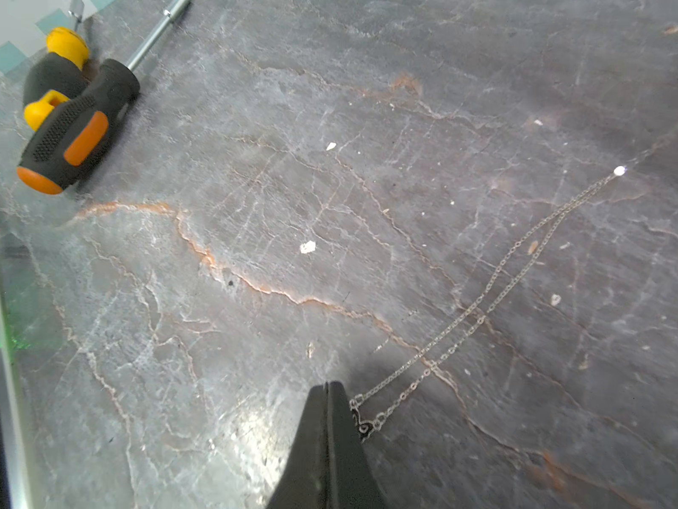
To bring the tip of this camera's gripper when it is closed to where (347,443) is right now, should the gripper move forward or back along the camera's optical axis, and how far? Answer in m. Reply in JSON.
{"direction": "back", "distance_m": 0.024}

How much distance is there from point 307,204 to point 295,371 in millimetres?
79

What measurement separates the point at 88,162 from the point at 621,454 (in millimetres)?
296

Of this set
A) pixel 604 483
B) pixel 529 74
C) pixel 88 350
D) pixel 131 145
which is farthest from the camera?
pixel 131 145

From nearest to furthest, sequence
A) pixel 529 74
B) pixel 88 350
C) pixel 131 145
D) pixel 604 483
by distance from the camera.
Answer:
pixel 604 483
pixel 88 350
pixel 529 74
pixel 131 145

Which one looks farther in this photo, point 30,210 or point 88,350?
point 30,210

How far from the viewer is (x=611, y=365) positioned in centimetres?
11.1

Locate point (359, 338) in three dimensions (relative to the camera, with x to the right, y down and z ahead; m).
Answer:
(0.008, 0.034, 0.126)

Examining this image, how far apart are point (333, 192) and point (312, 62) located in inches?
4.00

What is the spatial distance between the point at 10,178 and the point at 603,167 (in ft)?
1.22

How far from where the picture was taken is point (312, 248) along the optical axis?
144 millimetres

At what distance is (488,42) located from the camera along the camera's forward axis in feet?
0.58

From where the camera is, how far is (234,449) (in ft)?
0.39

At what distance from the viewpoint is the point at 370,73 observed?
18.2 centimetres

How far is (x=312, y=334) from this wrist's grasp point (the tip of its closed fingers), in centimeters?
3.7

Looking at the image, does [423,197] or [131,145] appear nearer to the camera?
[423,197]

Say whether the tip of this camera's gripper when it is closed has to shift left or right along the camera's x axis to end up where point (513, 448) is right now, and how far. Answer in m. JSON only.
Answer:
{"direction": "right", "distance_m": 0.066}

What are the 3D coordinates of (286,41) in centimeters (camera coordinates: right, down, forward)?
(-3.9, -14.7, 20.6)

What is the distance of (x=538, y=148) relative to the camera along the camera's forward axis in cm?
14.7

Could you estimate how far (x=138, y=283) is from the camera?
15.1cm

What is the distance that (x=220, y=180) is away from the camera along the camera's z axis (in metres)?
0.17

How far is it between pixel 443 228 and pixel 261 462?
0.403 feet

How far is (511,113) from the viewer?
15.6 cm

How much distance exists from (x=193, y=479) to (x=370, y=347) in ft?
0.29

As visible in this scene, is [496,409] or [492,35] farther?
[492,35]

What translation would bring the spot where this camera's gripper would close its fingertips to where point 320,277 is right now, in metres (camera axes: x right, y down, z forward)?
(-0.006, -0.038, 0.042)

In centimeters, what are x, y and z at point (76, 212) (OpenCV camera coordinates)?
(-17.0, -2.5, 17.5)
